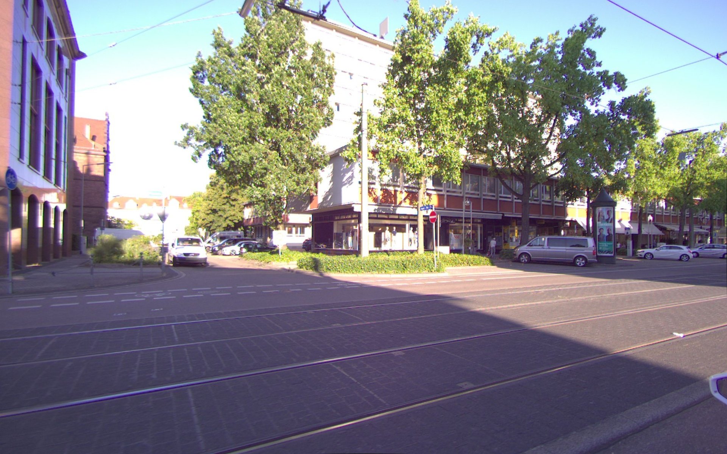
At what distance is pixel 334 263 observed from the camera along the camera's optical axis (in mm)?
19028

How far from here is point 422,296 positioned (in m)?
11.4

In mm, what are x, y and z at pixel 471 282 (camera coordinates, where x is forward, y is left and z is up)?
(15659, -4409, -2117)

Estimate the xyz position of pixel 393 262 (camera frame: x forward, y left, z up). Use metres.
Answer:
(18.39, -1.36, -1.57)

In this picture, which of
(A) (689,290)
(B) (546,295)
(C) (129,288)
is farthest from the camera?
(C) (129,288)

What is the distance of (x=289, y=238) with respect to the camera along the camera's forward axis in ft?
196

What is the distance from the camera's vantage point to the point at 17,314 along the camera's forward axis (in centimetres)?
907

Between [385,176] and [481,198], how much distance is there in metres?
13.4

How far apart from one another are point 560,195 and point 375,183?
2464cm

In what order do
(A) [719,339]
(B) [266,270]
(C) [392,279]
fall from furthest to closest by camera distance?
(B) [266,270], (C) [392,279], (A) [719,339]

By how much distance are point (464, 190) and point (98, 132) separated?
71459 millimetres

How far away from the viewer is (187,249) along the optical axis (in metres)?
23.2

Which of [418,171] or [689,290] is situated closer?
[689,290]

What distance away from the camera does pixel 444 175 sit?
25465mm

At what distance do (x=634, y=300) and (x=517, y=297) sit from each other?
2.82m

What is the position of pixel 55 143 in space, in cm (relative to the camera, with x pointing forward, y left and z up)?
(2671, 2223, 596)

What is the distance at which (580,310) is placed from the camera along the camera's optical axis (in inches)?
326

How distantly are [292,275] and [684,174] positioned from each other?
1971 inches

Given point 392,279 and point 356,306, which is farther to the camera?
point 392,279

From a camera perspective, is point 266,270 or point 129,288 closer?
point 129,288

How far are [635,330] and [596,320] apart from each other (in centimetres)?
83

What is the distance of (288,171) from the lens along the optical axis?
26617 mm

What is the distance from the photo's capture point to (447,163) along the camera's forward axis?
25537 mm
